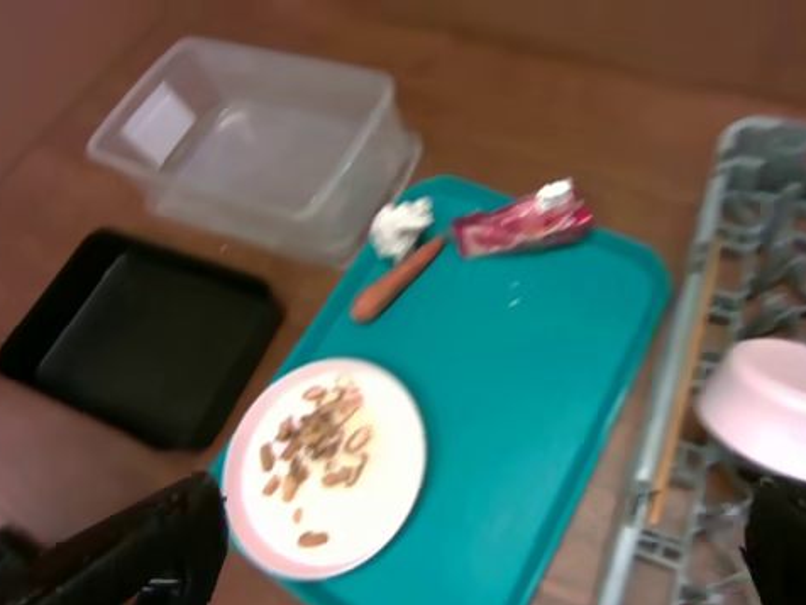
Prompt: How far does the TCP still need to travel forward to reach the level of the tray at (513, 336), in cm? Number only.
Response: 38.7

Prompt: What horizontal-and-vertical displacement aligns the gripper with the plate at (359, 514), in cm? Number only. Positive means right and up.
Response: (-10.7, -28.4)

Prompt: If the hand keeps moving straight where it points, how far until the fingertips are level with the plate at (359, 514), in cm? Number only.
Response: 27.5

Prompt: Work out how far left or right the tray at (513, 336) is from the claw. [cm] Number only. Count right as positive.
Response: 2.5

